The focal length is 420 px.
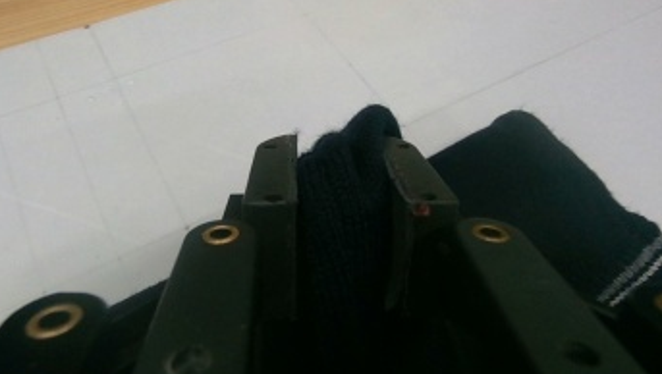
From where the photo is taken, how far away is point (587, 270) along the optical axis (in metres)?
0.147

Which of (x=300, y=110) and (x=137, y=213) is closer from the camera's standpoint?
(x=137, y=213)

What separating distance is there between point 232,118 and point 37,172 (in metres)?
0.094

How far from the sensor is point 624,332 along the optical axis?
0.065 metres

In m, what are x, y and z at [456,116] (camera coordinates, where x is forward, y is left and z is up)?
(0.232, -0.068, 0.038)

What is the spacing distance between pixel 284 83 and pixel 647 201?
0.639ft

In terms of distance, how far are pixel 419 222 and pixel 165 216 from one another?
0.441 ft

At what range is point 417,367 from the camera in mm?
90

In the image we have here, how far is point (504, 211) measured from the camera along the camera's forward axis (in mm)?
166

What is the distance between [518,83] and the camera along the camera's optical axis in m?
0.250

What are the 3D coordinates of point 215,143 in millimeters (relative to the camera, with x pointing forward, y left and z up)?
(206, 58, 21)

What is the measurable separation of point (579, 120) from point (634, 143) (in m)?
0.030

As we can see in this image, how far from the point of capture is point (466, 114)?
9.18 inches

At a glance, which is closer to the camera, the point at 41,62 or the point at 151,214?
the point at 151,214

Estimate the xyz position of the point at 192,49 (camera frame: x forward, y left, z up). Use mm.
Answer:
(240, 81, 80)

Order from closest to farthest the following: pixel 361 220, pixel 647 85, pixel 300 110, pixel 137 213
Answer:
pixel 361 220 < pixel 137 213 < pixel 300 110 < pixel 647 85

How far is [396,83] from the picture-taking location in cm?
24.0

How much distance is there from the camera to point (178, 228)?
0.180 metres

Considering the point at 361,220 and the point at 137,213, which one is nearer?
the point at 361,220

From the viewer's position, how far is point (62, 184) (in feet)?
0.610

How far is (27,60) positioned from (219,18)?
0.109m

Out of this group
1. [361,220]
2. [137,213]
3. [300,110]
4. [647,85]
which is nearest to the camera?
[361,220]
